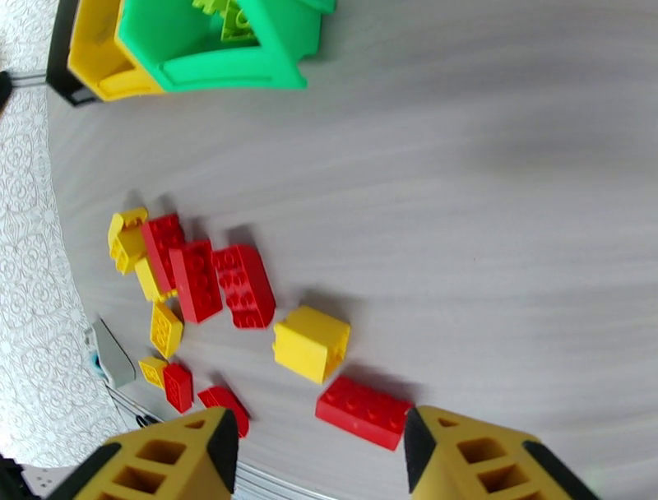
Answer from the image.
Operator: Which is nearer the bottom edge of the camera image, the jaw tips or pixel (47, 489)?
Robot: pixel (47, 489)
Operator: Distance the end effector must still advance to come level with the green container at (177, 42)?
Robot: 18.1 centimeters
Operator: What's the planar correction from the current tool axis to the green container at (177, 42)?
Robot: left 10.7 centimeters, up 13.0 centimeters
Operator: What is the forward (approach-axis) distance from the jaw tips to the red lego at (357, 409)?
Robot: 8.5 centimeters
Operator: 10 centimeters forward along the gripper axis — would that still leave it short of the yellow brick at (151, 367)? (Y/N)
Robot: Y
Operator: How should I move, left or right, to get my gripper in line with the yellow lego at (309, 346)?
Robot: left
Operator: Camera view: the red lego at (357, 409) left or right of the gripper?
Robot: right
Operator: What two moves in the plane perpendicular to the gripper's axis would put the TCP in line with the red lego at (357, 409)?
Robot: right 1.9 centimeters, down 10.5 centimeters
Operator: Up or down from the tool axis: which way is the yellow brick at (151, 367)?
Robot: down
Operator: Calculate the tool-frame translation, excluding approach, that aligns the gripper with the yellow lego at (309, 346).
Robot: left 1.2 centimeters, down 6.1 centimeters
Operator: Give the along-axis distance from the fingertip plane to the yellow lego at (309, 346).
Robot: 10.1 centimeters
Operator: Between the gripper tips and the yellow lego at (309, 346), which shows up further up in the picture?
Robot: the yellow lego at (309, 346)
